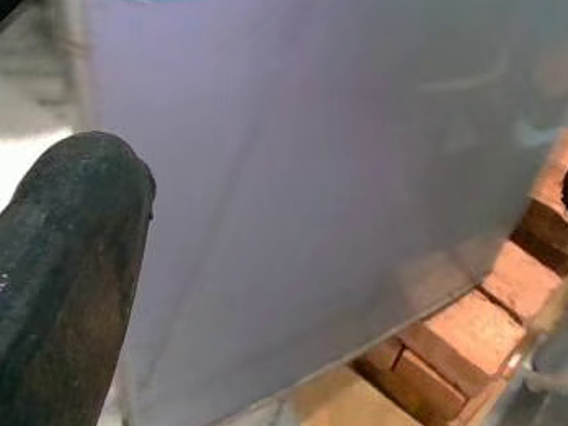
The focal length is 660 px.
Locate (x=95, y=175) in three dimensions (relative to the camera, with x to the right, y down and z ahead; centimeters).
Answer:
(-2.3, -0.5, 8.3)

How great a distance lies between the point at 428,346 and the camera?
0.76m

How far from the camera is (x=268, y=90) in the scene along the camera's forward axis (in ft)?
1.11

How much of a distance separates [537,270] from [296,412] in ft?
1.13

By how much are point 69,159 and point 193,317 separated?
38.6 cm

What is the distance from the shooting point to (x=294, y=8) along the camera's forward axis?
1.018 ft

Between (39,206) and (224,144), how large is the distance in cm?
27.8

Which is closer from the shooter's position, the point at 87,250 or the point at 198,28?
the point at 87,250

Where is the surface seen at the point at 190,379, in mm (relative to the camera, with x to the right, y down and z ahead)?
(-71, 126, 529)

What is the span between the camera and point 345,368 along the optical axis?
827mm

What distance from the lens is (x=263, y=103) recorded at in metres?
0.34

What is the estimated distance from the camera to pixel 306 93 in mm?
360

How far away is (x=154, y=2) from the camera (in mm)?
263

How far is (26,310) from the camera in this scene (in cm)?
6.3

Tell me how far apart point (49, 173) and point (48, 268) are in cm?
1.8

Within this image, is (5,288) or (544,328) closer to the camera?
(5,288)

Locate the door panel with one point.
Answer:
(379, 53)

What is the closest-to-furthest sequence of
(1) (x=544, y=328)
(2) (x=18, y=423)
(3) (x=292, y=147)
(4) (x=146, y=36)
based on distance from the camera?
(2) (x=18, y=423) < (4) (x=146, y=36) < (3) (x=292, y=147) < (1) (x=544, y=328)
